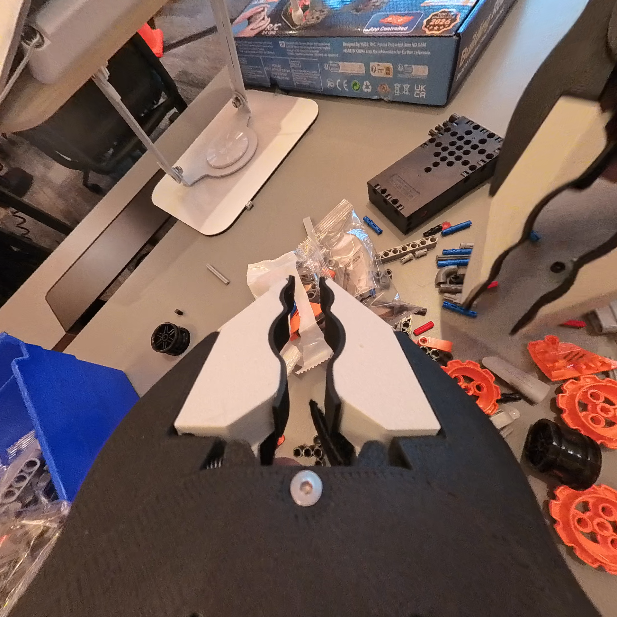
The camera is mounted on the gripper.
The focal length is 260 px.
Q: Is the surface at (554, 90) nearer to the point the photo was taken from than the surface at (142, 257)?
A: Yes.
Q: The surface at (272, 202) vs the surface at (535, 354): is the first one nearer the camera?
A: No.
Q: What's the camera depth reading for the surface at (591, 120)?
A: Around 101 mm.
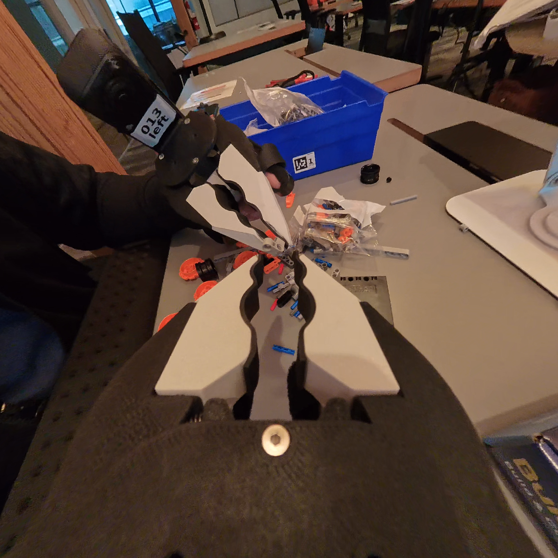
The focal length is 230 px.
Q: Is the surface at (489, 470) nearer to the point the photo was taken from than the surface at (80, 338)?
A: Yes.
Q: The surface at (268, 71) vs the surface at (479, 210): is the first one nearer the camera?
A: No.
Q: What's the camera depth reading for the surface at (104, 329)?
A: Around 292 mm.
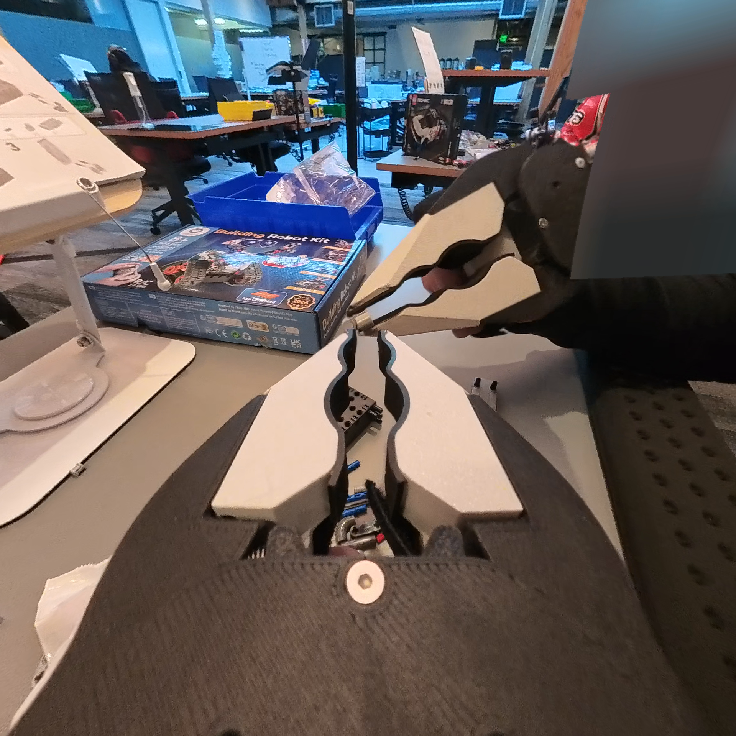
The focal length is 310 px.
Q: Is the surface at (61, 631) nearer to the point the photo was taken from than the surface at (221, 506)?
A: No.
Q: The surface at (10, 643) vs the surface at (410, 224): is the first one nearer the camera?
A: Yes.
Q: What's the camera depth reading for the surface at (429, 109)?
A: Around 1516 mm.
